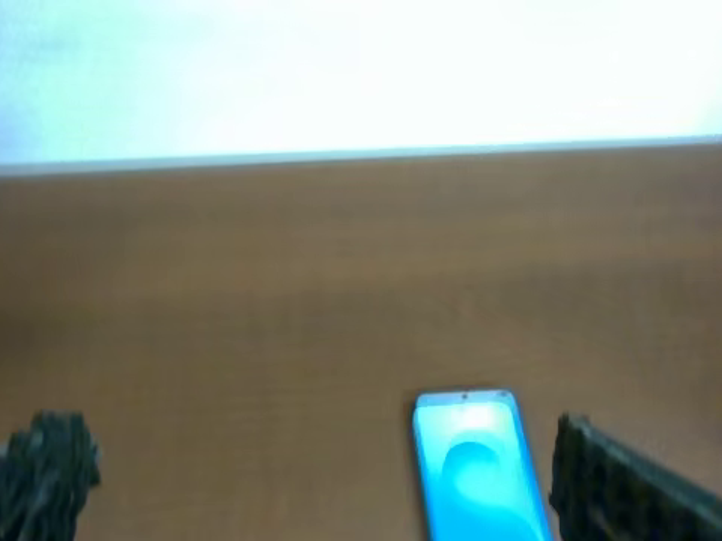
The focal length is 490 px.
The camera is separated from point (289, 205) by 421mm.
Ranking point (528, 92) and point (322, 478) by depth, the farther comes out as point (528, 92).
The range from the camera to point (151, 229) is 393mm.
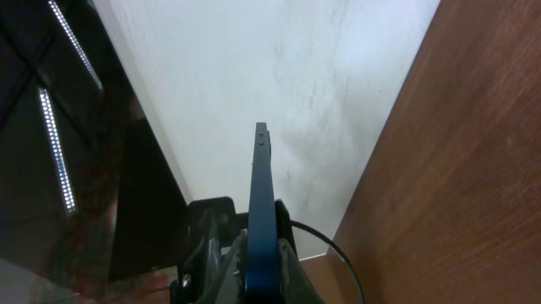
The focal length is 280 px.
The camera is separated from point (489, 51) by 284mm.
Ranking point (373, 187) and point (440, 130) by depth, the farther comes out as point (373, 187).
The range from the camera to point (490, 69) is 285mm.
